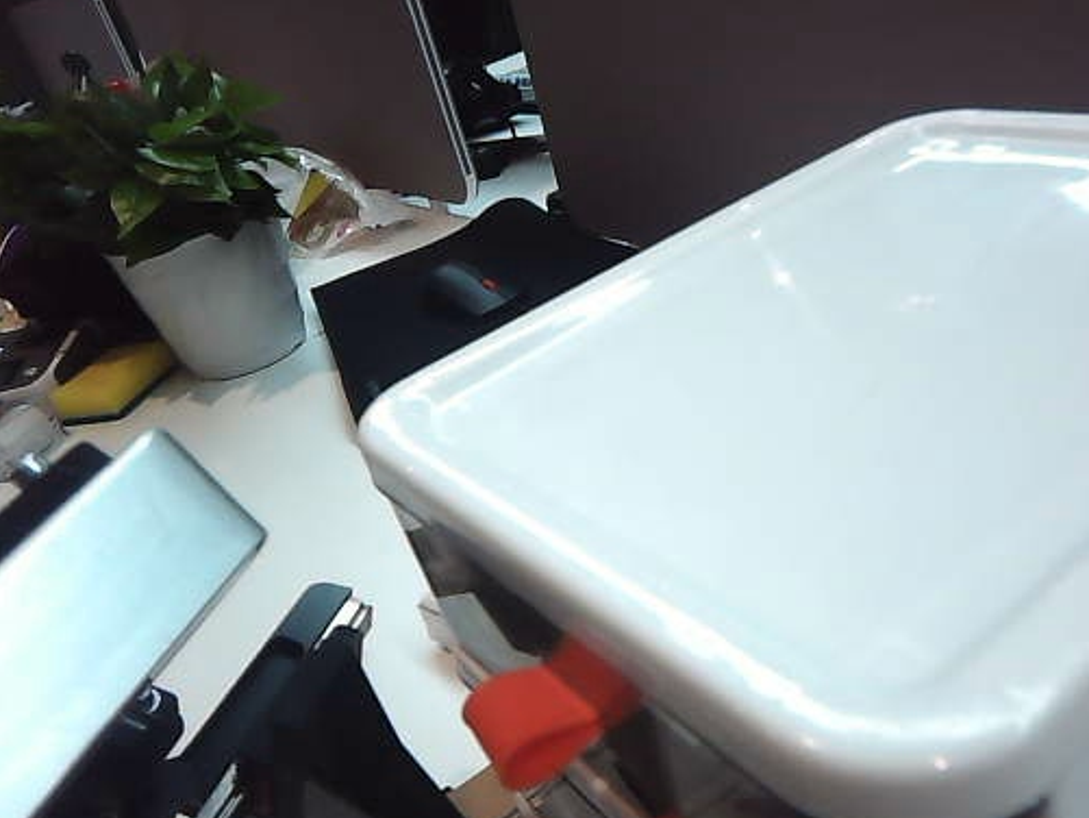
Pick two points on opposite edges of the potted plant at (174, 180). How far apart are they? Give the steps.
True size ≈ 19.2 cm
Opposite edges: (117, 268), (240, 83)
Size in the image = √((240 − 117)² + (268 − 83)²) = 222 px
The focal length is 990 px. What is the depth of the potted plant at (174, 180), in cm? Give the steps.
Depth = focal length × true size ÷ size in the image = 990 × 19.2 ÷ 222 = 85.6 cm
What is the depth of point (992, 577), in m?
0.111
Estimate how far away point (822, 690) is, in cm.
10.3
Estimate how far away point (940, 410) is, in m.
0.141
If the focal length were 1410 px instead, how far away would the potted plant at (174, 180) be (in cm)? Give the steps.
Depth = focal length × true size ÷ size in the image = 1410 × 19.2 ÷ 222 = 121.9 cm
